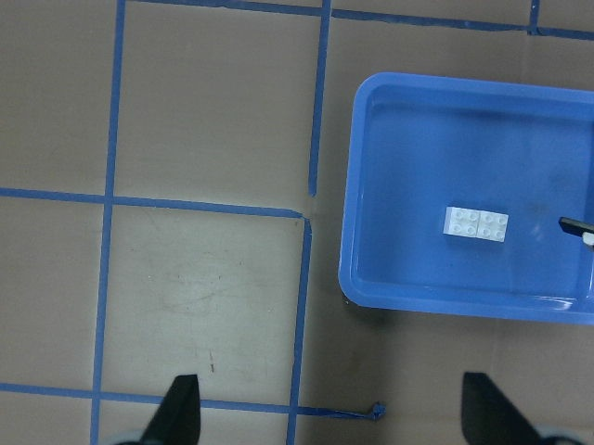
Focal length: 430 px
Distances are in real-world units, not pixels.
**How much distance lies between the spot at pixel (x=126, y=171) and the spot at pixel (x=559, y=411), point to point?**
60.7 centimeters

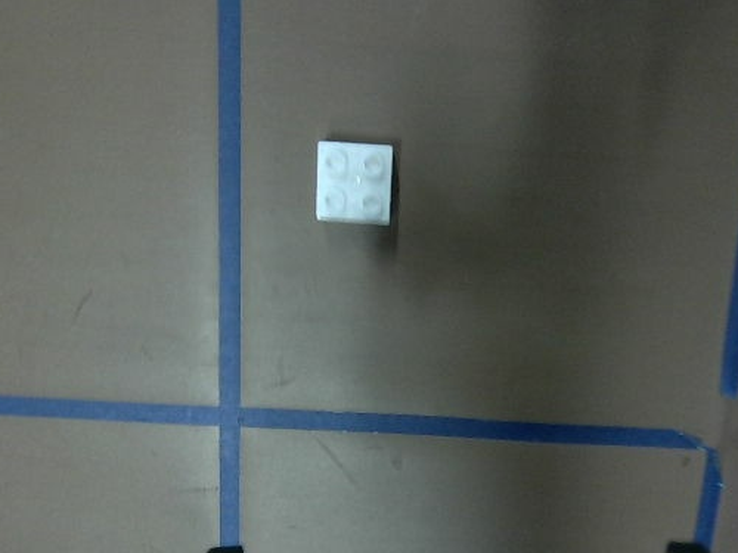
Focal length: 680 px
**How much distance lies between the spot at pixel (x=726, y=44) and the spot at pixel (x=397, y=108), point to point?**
14.4 centimeters

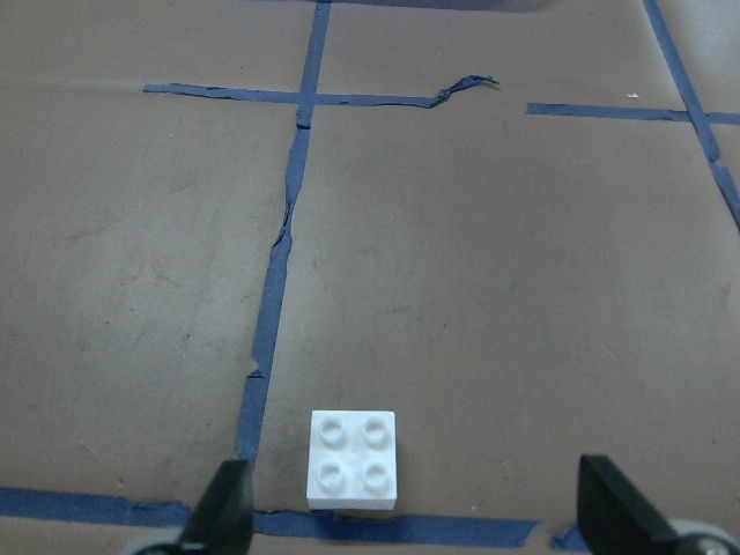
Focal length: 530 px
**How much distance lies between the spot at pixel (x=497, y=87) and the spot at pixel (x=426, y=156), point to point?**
7.9 centimeters

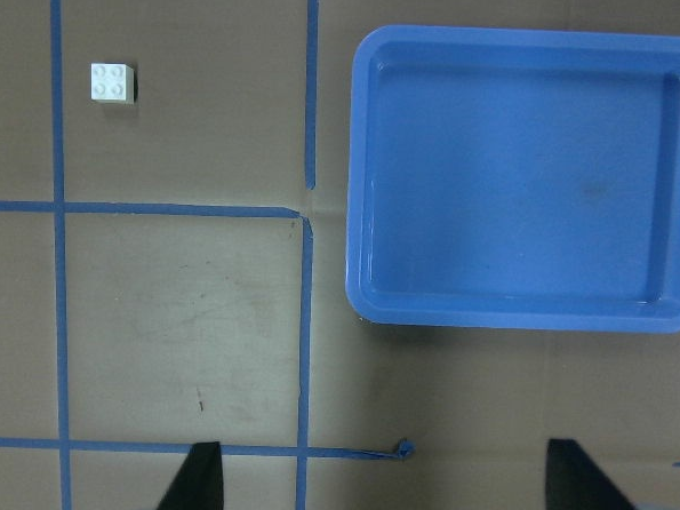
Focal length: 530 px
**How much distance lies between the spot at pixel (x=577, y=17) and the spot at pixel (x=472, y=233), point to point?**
22.3 centimeters

